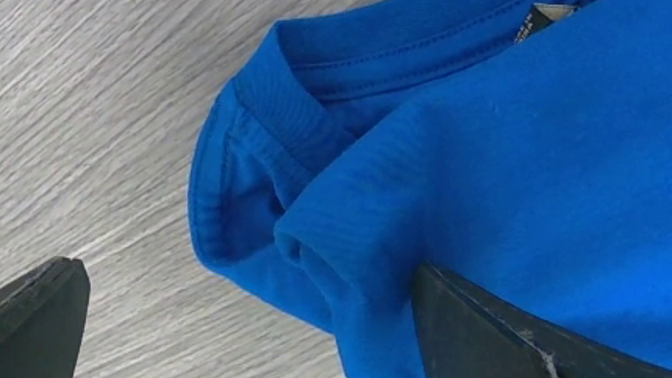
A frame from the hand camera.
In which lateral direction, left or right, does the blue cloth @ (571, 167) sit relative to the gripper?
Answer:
The blue cloth @ (571, 167) is positioned to the gripper's right.
